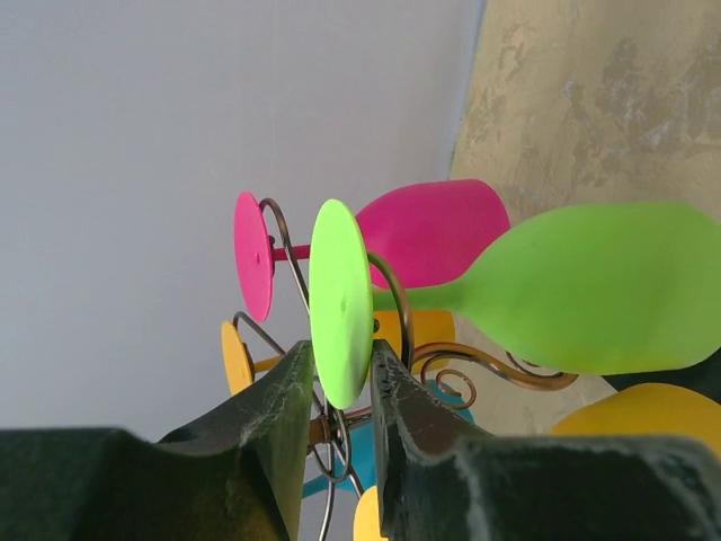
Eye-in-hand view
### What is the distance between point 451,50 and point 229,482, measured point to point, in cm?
57.8 cm

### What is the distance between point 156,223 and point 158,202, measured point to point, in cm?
2.4 cm

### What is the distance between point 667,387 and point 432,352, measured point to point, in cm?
13.4 cm

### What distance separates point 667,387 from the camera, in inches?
8.7 in

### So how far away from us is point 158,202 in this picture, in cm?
46.1 cm

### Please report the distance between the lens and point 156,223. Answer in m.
0.470 m

